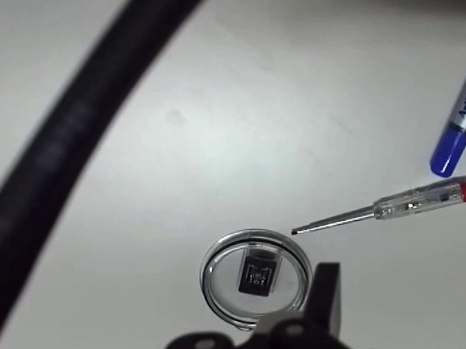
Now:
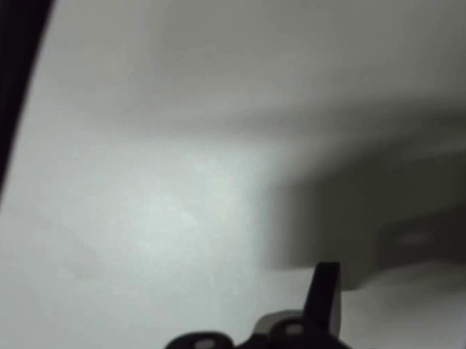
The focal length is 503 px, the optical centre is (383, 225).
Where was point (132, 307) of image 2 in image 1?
[286, 89]
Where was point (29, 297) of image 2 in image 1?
[236, 79]
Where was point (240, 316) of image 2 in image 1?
[339, 99]
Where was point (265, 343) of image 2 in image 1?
on the gripper
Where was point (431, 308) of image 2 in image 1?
[433, 103]
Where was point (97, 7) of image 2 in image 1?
out of view
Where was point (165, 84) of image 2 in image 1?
out of view
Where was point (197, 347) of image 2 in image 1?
on the gripper
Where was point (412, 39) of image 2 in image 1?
out of view
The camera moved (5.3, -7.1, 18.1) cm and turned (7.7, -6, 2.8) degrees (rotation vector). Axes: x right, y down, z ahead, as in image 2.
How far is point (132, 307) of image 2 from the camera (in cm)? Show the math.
Same point in image 1: (286, 89)
Lens distortion: small
Without the rotation = (286, 89) rotated by (-7.7, 6, -2.8) degrees = (337, 164)
Disparity in x = 337 − 132 = 205 px
Pixels from centre = 337 − 383 = -46 px
Depth = (focal length × move right − pixels from centre × move ahead) / disparity = (503 × 5.3 − (-46) × 18.1) / 205 = (2665.9 − (-832.6)) / 205 = 3498.5 / 205 = 17.1 cm
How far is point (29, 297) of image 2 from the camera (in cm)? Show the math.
Same point in image 1: (236, 79)
Lens distortion: small
Without the rotation = (236, 79) rotated by (-7.7, 6, -2.8) degrees = (290, 158)
Disparity in x = 290 − 29 = 261 px
Pixels from centre = 290 − 383 = -93 px
Depth = (focal length × move right − pixels from centre × move ahead) / disparity = (503 × 5.3 − (-93) × 18.1) / 261 = (2665.9 − (-1683.3)) / 261 = 4349.2 / 261 = 16.7 cm
